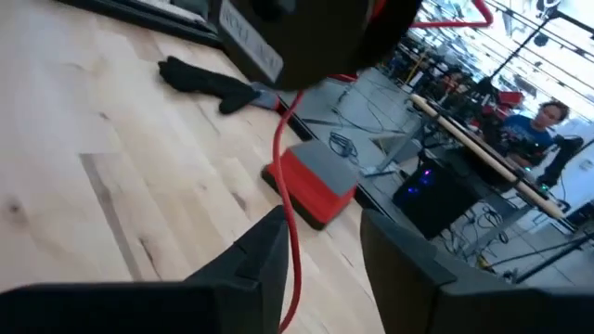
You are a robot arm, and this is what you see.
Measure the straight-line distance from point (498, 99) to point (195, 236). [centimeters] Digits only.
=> 349.5
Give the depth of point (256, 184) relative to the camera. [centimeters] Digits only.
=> 38.6
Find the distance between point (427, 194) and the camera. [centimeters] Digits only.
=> 236.7
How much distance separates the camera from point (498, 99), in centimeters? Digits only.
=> 297.3
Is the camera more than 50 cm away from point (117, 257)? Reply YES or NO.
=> NO
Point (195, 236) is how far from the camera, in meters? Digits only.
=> 0.276
